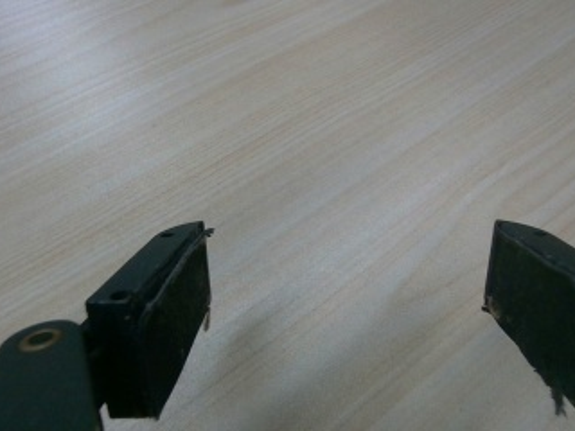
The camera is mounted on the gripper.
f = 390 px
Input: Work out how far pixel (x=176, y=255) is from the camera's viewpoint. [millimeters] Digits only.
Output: 83
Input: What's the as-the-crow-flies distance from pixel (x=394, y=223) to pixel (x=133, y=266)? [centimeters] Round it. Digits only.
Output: 9
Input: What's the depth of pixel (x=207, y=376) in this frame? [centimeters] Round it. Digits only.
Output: 12
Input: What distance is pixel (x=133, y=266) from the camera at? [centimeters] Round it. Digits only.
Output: 8
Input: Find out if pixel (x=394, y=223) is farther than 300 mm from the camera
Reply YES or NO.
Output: NO
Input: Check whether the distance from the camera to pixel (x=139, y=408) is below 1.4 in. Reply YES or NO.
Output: NO
